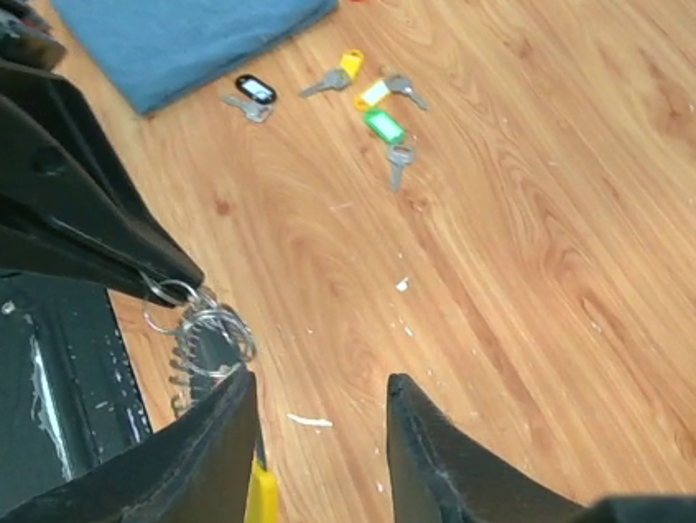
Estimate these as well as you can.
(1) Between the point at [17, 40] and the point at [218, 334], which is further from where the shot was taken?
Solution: point at [218, 334]
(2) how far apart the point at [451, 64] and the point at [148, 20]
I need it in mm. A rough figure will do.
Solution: 313
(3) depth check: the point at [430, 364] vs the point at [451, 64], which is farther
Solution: point at [451, 64]
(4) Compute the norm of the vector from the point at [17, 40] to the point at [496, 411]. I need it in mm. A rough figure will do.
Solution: 409
